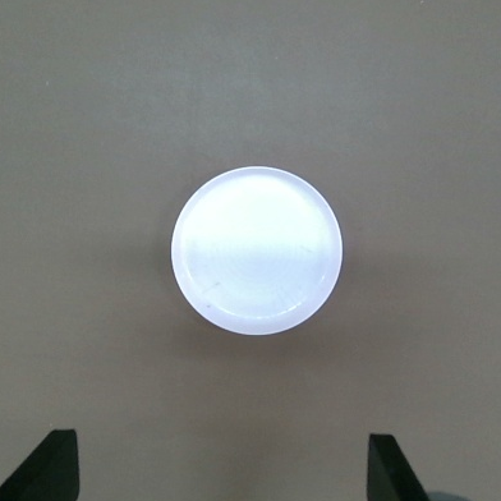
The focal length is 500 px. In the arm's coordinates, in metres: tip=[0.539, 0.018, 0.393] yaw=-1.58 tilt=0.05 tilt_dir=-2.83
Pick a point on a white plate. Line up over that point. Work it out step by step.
White plate: at (254, 240)
Spot straight below the gripper: (240, 261)
Gap right in the image ≈ 0.016 m
Gap up in the image ≈ 0.021 m
Image right, in the arm's axes = (cos(yaw), sin(yaw)) = (cos(-1.58), sin(-1.58)) = (-0.009, -1.000)
Image up, in the arm's axes = (-sin(yaw), cos(yaw)) = (1.000, -0.009)
Move = gap right × image right + gap up × image up = 0.016 × (-0.009, -1.000) + 0.021 × (1.000, -0.009) = (0.021, -0.016) m
Goal = tip + move = (0.539, 0.018) + (0.021, -0.016) = (0.560, 0.002) m
Distance to move = √(0.021² + (-0.016)²) = 0.026 m
Lined up already (within 0.02 m)? 0.026 ≥ 0.02, so no
